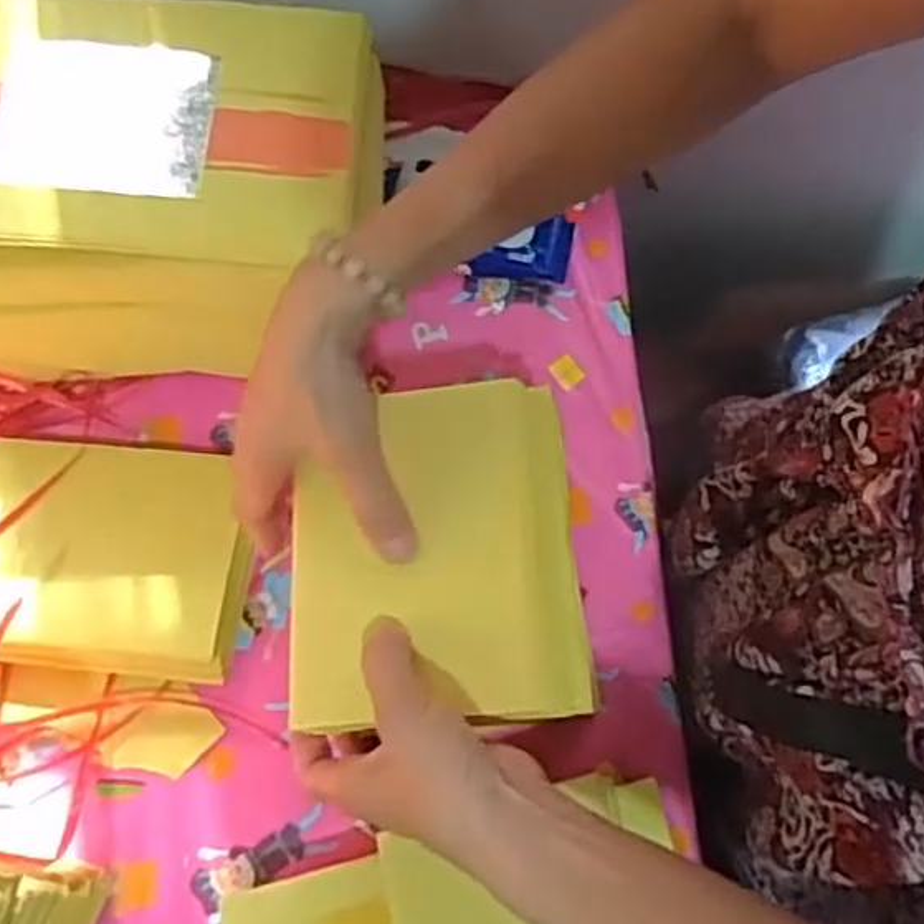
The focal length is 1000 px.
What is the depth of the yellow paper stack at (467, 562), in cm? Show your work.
Endpoints: (493, 379), (491, 725)
True span ≈ 16.4 cm
Apparent span = √((493 - 491)² + (725 - 379)²) = 346 px
Depth = focal length × true span / apparent span = 1000 × 16.4 / 346 = 47.4 cm
